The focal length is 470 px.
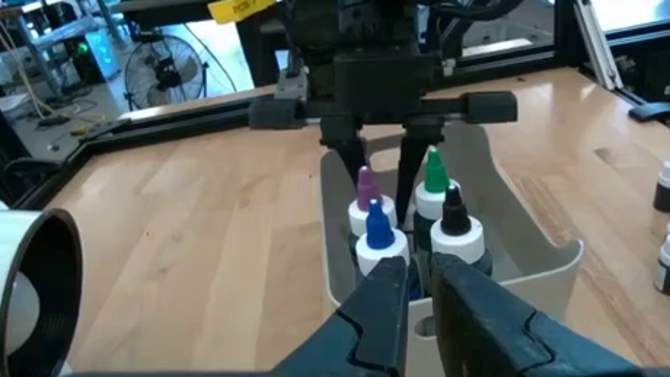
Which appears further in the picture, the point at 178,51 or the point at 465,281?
the point at 178,51

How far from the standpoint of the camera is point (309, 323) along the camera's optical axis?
1.130 feet

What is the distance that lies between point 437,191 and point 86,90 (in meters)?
4.28

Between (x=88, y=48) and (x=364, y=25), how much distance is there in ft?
13.87

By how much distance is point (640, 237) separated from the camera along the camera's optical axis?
1.126 ft

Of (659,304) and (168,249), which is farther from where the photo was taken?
(168,249)

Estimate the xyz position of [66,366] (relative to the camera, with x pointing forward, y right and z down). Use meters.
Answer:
(0.355, -0.193, 0.128)

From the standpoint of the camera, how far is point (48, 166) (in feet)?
2.13

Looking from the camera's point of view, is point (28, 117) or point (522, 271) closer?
point (522, 271)

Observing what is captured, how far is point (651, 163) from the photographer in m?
0.42

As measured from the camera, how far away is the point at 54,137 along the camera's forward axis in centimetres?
336.1

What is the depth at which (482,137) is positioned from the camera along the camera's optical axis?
0.38 meters

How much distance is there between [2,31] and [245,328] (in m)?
4.30

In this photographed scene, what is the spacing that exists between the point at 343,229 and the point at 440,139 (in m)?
0.11

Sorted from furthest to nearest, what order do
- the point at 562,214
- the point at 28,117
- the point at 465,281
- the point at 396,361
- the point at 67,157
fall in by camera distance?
the point at 28,117, the point at 67,157, the point at 562,214, the point at 465,281, the point at 396,361

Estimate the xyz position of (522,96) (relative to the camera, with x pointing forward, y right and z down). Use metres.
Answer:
(0.606, 0.248, -0.122)

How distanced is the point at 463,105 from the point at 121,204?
428 millimetres

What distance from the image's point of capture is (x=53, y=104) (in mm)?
3836

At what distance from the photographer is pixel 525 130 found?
0.53 meters

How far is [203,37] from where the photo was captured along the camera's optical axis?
3.35 meters

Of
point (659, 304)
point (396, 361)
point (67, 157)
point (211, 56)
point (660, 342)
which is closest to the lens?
point (396, 361)

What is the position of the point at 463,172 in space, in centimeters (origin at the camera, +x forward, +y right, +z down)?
(40.5, 11.3, -1.4)

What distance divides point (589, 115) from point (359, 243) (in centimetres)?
41.3
